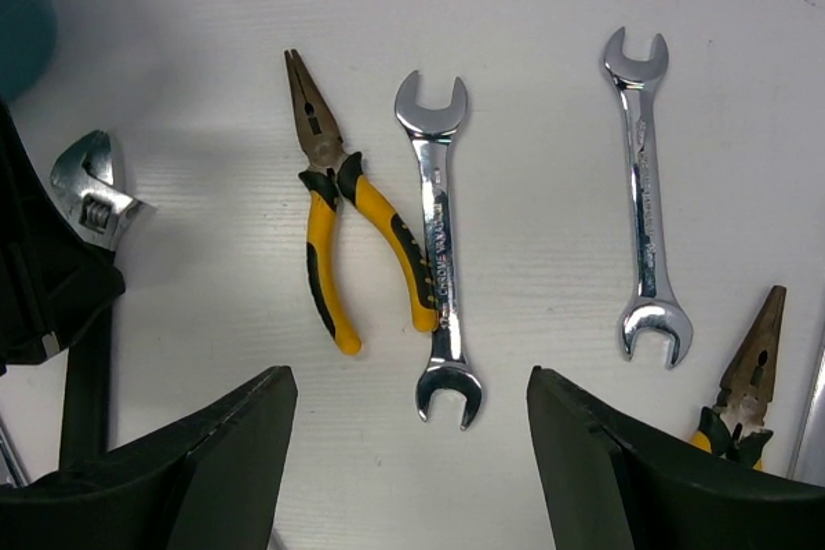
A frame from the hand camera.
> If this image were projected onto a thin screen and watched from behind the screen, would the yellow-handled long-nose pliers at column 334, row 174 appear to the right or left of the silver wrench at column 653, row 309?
right
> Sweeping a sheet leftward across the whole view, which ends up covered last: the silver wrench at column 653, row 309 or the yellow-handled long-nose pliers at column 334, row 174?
the yellow-handled long-nose pliers
